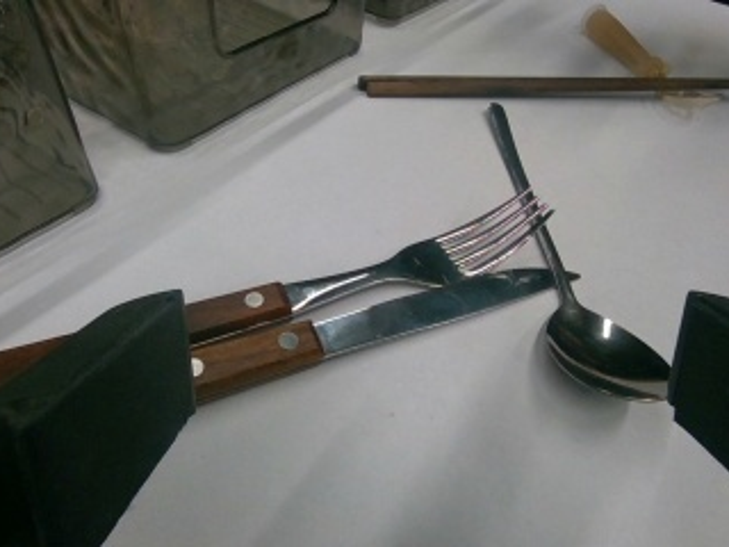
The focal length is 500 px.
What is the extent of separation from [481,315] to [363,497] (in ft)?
0.249

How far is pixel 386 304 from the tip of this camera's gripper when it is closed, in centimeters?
5.8

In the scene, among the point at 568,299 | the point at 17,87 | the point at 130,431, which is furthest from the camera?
the point at 568,299

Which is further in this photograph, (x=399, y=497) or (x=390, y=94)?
(x=390, y=94)

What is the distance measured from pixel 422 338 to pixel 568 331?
49mm

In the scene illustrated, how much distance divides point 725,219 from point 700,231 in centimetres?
2.0

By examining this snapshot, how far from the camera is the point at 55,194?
0.178m

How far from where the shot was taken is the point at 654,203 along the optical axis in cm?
23.1

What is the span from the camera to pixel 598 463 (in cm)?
14.4

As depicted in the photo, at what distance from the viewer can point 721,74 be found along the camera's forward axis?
338 millimetres

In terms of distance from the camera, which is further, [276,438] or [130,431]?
[276,438]

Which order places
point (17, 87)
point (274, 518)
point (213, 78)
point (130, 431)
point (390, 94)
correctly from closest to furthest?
point (130, 431)
point (274, 518)
point (17, 87)
point (213, 78)
point (390, 94)

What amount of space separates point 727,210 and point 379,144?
0.570ft

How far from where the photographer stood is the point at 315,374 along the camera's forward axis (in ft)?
0.509

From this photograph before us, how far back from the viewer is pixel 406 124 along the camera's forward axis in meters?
0.253

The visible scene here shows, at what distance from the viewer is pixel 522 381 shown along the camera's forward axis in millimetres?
160

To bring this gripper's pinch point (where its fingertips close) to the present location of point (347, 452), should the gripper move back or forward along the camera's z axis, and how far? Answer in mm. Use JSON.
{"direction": "forward", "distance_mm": 27}

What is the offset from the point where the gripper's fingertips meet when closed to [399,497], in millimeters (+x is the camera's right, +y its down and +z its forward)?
(-5, 53, 20)

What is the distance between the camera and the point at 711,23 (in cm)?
40.3

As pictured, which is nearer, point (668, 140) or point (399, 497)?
point (399, 497)

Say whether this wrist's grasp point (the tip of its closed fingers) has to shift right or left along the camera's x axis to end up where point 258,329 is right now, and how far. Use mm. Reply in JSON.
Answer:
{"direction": "left", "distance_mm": 47}

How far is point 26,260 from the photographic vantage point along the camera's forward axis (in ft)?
0.567

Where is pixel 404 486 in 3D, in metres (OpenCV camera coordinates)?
(0.011, 0.059, 0.135)

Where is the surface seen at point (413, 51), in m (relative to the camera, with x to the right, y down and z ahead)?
(0.031, -0.139, 0.307)

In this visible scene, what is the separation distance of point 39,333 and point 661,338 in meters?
0.211

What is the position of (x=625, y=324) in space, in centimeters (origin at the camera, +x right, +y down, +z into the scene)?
(9.8, 1.9, 18.1)

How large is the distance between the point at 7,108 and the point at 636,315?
223 mm
